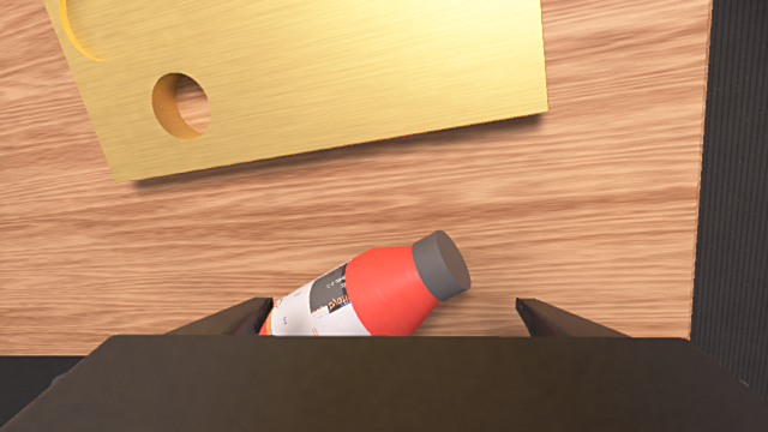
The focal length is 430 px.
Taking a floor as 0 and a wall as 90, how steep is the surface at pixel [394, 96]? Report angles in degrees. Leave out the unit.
0
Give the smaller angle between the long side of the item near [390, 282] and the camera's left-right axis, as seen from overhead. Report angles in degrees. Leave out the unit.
35
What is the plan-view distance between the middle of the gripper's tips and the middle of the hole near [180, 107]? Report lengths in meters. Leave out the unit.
0.130
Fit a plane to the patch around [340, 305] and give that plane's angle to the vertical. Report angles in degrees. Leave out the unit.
59
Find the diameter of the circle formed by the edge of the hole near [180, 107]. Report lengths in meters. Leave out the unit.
0.031
